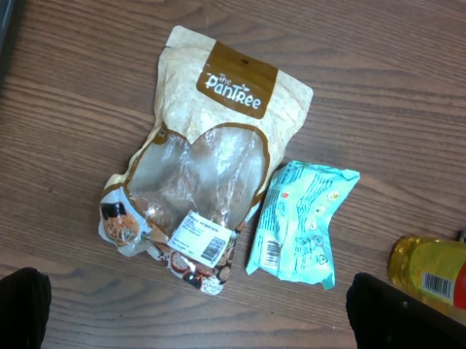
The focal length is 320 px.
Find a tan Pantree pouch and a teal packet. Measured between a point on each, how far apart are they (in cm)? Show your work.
Tan Pantree pouch: at (210, 166), depth ≈ 28.2 cm
Teal packet: at (302, 223), depth ≈ 29.4 cm
Offset in the image plane ≈ 10.2 cm
Depth offset = 29.4 - 28.2 = 1.2 cm
Total distance = √(offset in the image plane² + depth offset²) = √(10.2² + 1.2²) = 10.3 cm
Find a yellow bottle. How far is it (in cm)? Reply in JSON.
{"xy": [447, 281], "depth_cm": 26.7}
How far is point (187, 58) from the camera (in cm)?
29.3
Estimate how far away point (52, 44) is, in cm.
30.5
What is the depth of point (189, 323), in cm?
31.0
